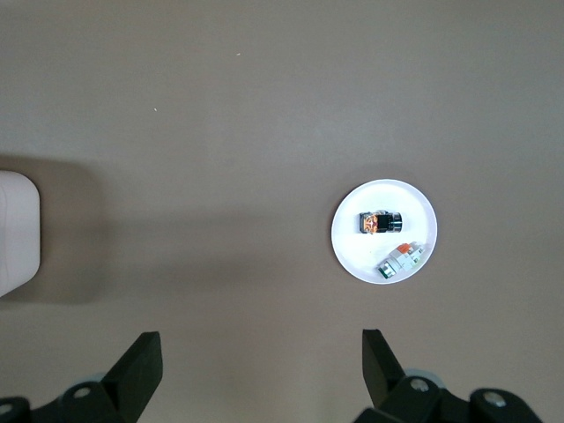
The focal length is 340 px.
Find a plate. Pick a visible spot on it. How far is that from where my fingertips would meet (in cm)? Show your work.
Where the fingertips would meet: at (261, 337), depth ≈ 16.4 cm
Plate: at (359, 251), depth ≈ 60.7 cm
Forward = object depth − fingertip depth = 60.7 − 16.4 = 44.3 cm
Right of the fingertips ≈ 14.4 cm
Down from the fingertips ≈ 0.9 cm
Total distance = √(forward² + right² + down²) = √(44.3² + 14.4² + 0.9²) = 46.6 cm
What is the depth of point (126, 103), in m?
0.571
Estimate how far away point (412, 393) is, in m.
0.100
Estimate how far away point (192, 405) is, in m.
0.645
